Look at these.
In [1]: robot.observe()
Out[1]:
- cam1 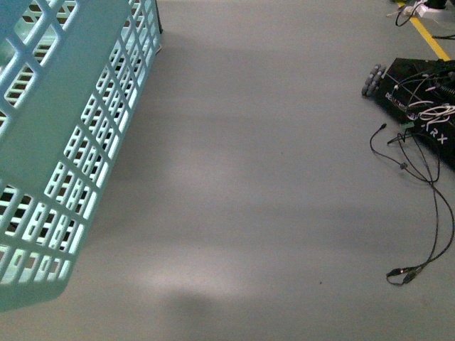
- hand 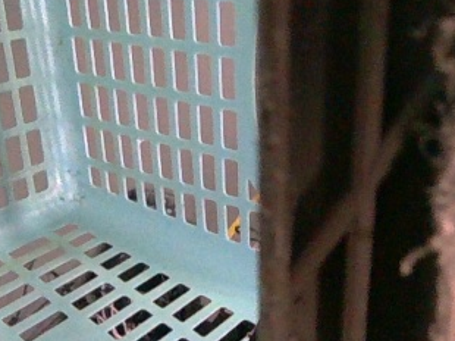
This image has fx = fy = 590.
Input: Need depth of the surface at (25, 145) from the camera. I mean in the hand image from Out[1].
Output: 351 mm
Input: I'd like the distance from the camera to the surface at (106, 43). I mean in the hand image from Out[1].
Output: 330 mm
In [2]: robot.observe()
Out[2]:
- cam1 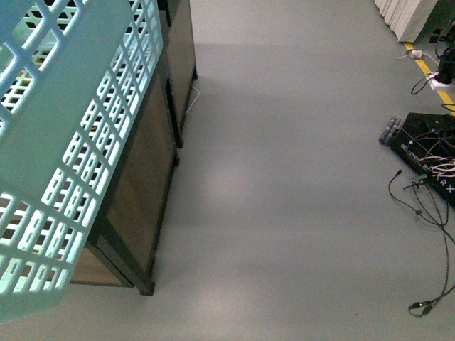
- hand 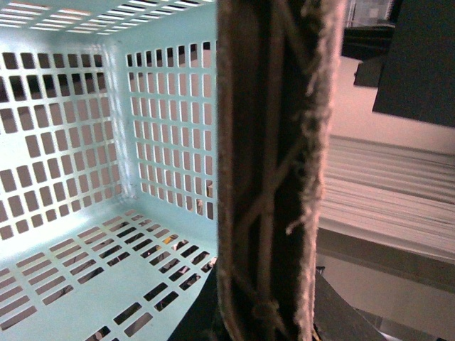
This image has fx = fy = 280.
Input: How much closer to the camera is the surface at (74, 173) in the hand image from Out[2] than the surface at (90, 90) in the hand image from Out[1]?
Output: 52 mm
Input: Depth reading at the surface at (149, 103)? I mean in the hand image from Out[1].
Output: 326 mm
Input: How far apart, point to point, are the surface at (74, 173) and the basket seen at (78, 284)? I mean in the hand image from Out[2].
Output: 111 mm
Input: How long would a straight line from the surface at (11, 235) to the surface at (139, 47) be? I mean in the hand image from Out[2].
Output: 229 mm
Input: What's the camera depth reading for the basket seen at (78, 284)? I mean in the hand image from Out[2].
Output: 260 mm
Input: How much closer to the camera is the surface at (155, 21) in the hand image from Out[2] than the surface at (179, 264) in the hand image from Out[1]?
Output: 78 mm
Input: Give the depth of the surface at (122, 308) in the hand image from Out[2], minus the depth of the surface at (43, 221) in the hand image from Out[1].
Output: -125 mm
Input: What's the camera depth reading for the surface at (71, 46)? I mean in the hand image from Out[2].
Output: 275 mm
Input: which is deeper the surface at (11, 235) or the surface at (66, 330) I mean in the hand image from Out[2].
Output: the surface at (11, 235)
